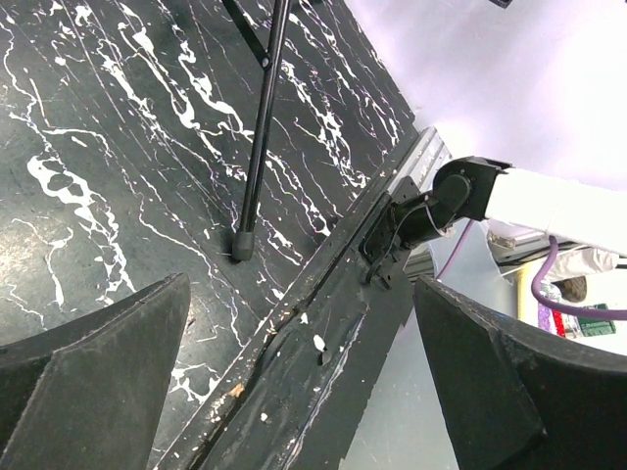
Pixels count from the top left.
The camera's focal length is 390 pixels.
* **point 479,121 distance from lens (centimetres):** 68.3
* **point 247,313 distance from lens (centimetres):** 32.8
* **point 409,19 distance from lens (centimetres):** 62.3
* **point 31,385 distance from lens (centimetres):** 6.4
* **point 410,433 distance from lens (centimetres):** 42.8
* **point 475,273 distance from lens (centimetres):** 67.4
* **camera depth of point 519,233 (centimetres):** 75.8
